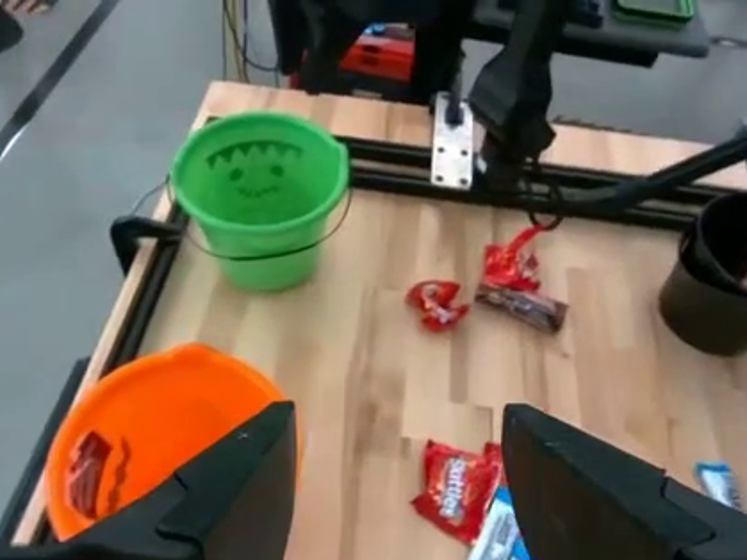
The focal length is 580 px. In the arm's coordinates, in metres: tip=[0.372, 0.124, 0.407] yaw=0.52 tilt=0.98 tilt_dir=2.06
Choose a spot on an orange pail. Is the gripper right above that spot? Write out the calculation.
Orange pail: pixel (159, 420)
Where the gripper would land: below the picture
Offset right in the picture ≈ -0.155 m
Offset up in the picture ≈ 0.170 m
Picture right, in the arm's axes = (cos(yaw), sin(yaw)) = (cos(0.52), sin(0.52)) = (0.868, 0.497)
Picture up, in the arm's axes = (-sin(yaw), cos(yaw)) = (-0.497, 0.868)
Move = offset right × picture right + offset up × picture up = -0.155 × (0.868, 0.497) + 0.170 × (-0.497, 0.868) = (-0.219, 0.071) m
New position = tip + move = (0.372, 0.124) + (-0.219, 0.071) = (0.153, 0.195) m
Distance to move = √((-0.219)² + 0.071²) = 0.230 m
Lined up (within 0.02 m)? 0.230 ≥ 0.02, so no
